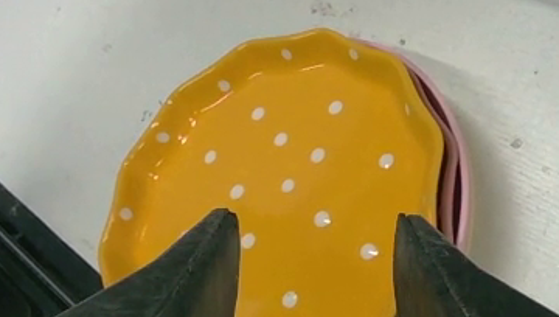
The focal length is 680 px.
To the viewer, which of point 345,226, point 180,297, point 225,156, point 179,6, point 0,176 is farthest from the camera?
point 0,176

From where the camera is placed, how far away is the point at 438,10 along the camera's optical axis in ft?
1.247

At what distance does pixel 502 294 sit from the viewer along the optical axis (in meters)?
0.095

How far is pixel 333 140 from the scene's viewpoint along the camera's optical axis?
1.121 feet

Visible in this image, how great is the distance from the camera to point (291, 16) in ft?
1.452

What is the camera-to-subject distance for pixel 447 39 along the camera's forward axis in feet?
1.218

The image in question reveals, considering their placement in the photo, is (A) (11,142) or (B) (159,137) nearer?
(B) (159,137)

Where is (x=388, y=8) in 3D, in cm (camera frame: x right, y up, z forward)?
(6.6, 9.0, 40.0)

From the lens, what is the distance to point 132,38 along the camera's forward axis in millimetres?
527

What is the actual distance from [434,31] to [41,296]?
33.5cm

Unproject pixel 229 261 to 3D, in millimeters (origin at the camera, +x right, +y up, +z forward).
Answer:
(-9, -19, 129)

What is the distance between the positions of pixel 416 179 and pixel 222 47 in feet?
0.691

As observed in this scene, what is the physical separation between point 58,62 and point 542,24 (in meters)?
0.394

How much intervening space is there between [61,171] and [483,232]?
335 millimetres

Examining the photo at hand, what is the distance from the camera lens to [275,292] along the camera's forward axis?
32.5cm

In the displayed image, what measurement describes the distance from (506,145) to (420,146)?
0.185ft

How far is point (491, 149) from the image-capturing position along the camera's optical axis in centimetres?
33.9

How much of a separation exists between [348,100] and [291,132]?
3.6 centimetres

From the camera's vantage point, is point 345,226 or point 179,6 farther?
point 179,6

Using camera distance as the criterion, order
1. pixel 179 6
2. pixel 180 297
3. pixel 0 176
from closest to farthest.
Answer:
pixel 180 297 → pixel 179 6 → pixel 0 176

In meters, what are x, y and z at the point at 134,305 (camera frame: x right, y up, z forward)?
(-0.019, -0.020, 0.093)

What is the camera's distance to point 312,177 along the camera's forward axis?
1.114 feet
